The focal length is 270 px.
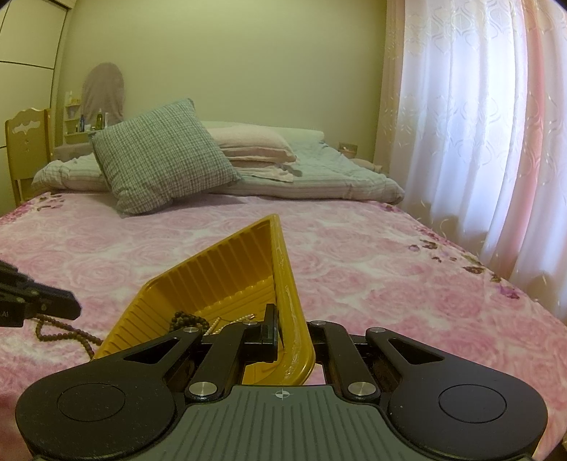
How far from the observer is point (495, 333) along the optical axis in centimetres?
30.0

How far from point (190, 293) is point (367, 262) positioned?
368 mm

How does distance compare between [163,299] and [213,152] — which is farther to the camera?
[213,152]

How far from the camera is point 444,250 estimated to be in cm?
62.9

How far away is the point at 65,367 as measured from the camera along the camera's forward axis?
193 mm

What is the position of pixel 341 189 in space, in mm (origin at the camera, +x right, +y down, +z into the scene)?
(221, -157, 1007)

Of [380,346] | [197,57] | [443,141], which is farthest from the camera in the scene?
[197,57]

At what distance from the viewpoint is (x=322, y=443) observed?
3.7cm

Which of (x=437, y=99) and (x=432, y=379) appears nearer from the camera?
(x=432, y=379)

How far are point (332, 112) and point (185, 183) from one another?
1708 mm

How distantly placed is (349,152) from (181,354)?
231.1cm

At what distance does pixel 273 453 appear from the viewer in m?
0.035

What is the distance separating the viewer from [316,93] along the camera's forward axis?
1978 millimetres

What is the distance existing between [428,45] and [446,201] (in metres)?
1.084

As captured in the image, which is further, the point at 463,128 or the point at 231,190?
the point at 463,128

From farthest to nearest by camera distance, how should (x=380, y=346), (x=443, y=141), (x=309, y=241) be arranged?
(x=443, y=141)
(x=309, y=241)
(x=380, y=346)

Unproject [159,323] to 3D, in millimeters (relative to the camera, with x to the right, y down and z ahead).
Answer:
(-144, 106, 278)

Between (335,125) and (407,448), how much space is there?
2.312m

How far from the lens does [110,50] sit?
1.502m

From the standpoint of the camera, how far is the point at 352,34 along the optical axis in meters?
1.806

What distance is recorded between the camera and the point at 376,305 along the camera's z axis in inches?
15.68

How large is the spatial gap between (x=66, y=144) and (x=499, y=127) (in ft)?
9.422

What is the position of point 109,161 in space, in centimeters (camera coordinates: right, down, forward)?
(-53.8, -22.2, 69.7)
